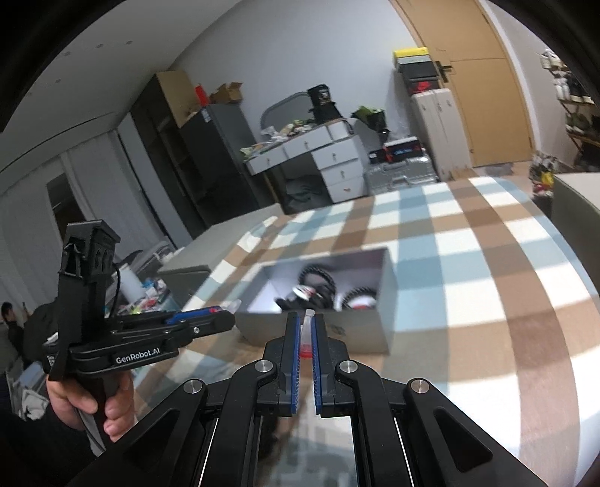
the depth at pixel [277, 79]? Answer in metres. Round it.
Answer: 1.7 m
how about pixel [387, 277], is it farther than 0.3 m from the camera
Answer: no
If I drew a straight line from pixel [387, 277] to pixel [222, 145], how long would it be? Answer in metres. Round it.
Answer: 2.1 m
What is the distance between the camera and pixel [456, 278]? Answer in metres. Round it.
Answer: 0.2 m
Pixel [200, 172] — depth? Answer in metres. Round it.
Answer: 2.1 m
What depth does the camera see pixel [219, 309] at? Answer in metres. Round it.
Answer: 0.2 m
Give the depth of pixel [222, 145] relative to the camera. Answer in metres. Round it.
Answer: 1.8 m
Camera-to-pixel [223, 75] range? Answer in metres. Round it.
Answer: 1.8 m
